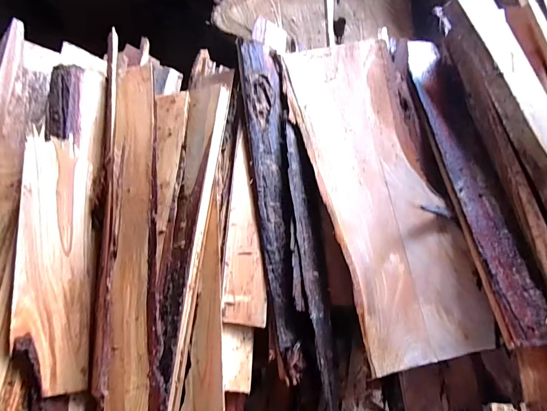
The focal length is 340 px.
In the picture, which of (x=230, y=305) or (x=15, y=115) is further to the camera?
(x=15, y=115)

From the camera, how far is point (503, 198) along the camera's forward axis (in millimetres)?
457

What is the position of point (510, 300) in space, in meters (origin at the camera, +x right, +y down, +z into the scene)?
(0.267, 0.107, 0.387)

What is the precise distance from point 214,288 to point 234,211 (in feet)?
0.341

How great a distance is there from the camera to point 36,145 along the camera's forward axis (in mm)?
410

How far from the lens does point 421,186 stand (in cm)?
47.8

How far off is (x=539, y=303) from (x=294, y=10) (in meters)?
0.792

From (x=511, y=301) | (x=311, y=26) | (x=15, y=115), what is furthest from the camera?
(x=311, y=26)

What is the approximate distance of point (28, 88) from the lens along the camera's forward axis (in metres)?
0.516

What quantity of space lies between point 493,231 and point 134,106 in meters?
0.506

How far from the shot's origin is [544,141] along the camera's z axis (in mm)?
429

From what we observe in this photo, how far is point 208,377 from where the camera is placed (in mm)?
381

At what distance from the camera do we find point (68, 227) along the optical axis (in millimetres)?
406

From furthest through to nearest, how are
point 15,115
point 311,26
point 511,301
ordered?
1. point 311,26
2. point 15,115
3. point 511,301

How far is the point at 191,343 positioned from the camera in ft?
1.328

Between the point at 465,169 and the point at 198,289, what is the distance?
39.3 centimetres

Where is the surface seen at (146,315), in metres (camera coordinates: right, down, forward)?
(-0.146, 0.126, 0.396)

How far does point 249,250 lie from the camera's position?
457mm

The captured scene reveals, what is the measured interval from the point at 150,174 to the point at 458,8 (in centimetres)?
51.2

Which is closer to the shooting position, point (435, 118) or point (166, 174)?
point (166, 174)

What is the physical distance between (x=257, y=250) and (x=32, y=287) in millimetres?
257

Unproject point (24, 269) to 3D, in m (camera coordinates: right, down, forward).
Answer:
(-0.269, 0.070, 0.372)

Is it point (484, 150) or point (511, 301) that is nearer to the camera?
point (511, 301)
